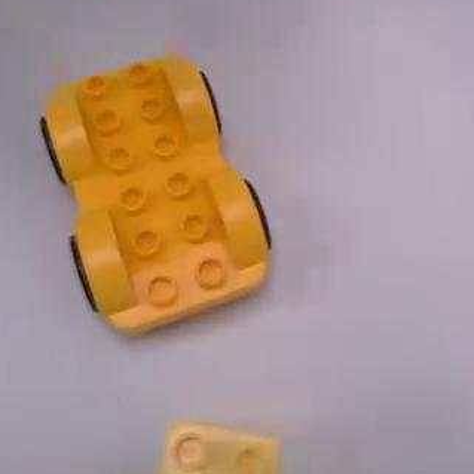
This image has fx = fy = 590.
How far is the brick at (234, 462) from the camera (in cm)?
15.7
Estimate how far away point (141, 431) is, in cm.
17.8
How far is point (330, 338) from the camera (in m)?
0.192
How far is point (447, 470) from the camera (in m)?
0.174
